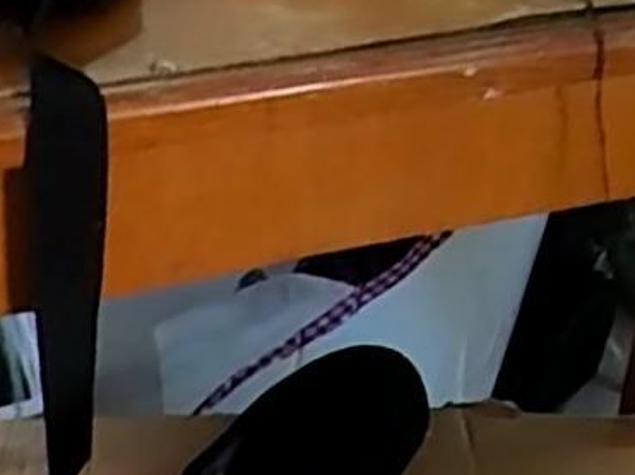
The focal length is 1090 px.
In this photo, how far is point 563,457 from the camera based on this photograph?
0.652 meters

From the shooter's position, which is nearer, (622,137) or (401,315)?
(622,137)

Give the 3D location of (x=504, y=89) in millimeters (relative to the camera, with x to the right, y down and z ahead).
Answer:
(87, -69, 509)

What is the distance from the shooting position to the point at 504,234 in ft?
3.435

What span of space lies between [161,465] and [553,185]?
0.276m

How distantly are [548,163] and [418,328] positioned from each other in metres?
0.481

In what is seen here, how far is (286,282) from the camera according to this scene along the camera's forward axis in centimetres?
109.3

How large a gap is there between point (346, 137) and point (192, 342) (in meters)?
0.657

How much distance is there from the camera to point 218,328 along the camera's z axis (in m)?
1.118

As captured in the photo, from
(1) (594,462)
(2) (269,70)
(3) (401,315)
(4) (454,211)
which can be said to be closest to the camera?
(2) (269,70)

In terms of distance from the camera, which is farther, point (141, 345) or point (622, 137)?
point (141, 345)

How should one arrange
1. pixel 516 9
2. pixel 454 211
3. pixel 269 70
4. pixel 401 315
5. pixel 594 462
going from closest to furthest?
pixel 269 70 → pixel 516 9 → pixel 454 211 → pixel 594 462 → pixel 401 315

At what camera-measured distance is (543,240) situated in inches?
41.56

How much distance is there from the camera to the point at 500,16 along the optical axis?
50.4 cm

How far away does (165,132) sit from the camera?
459mm

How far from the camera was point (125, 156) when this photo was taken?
1.515ft

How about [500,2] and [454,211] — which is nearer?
[500,2]

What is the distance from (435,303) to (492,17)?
554mm

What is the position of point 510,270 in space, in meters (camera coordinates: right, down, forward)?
(0.185, 0.032, 1.045)

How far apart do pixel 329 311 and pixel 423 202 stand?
49.3 centimetres

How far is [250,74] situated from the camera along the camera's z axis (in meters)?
0.461

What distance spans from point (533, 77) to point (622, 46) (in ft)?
0.156

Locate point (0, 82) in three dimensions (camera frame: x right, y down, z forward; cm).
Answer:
(-12.5, -6.1, 43.3)
